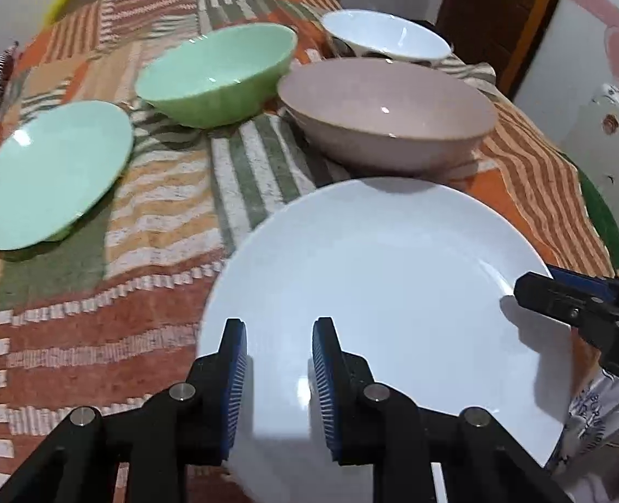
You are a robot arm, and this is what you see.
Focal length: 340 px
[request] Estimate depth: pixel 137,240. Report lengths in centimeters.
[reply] 19.5 cm.
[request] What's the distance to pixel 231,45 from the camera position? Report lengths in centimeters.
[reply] 28.3 cm.
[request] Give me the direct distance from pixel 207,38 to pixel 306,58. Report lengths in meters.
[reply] 0.105 m.
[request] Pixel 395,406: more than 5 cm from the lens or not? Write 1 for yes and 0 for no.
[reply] 1
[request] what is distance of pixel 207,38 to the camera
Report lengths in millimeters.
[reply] 281 mm.
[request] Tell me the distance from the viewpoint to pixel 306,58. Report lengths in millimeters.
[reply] 293 mm.
